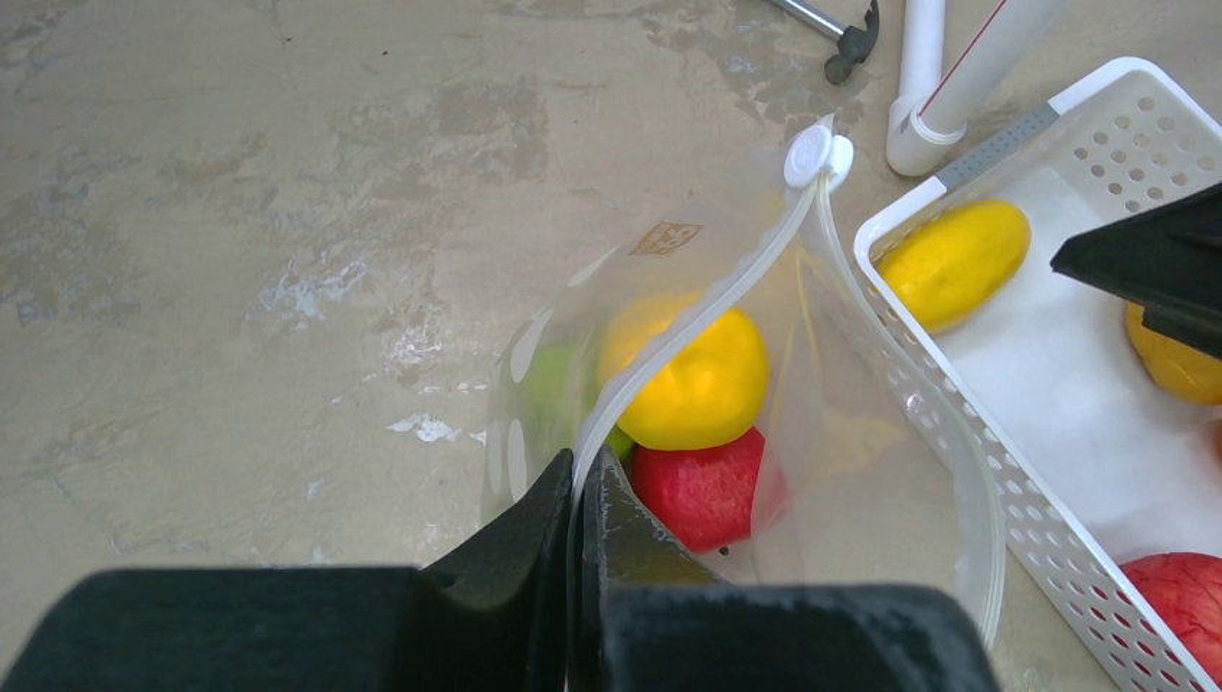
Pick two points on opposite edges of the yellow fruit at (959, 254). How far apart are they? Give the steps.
Actual span ≈ 5.0 cm
Endpoints: (931, 220), (992, 293)
Span in pixels = √((992 - 931)² + (293 - 220)²) = 95 px
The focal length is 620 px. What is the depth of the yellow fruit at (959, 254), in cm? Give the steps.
Distance from the camera = focal length × actual span / span in pixels = 620 × 5.0 / 95 = 32.6 cm
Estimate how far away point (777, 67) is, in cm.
42.8
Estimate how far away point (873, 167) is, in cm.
40.9
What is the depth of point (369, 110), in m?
0.42
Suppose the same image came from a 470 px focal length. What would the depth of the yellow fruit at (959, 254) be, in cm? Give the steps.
Distance from the camera = focal length × actual span / span in pixels = 470 × 5.0 / 95 = 24.7 cm
